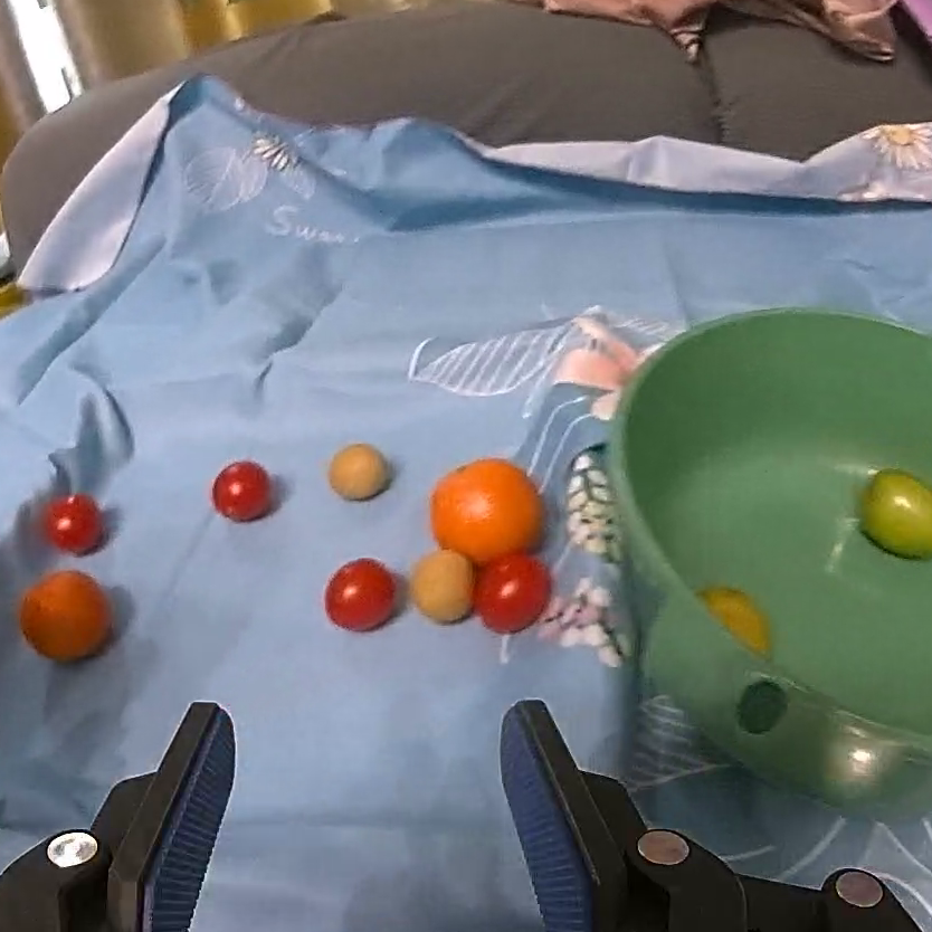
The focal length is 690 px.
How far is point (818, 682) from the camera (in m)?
0.204
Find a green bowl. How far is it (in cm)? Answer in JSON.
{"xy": [901, 683], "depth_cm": 19.2}
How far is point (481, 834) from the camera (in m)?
0.170
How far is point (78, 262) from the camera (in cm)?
64.6
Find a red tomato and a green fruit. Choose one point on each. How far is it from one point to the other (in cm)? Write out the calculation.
Red tomato: at (510, 587), depth ≈ 24.3 cm
Green fruit: at (907, 516), depth ≈ 22.1 cm
Gap across the image ≈ 17.3 cm
Depth gap = 24.3 − 22.1 = 2.2 cm
Total distance = √(gap across the image² + depth gap²) = √(17.3² + 2.2²) = 17.4 cm
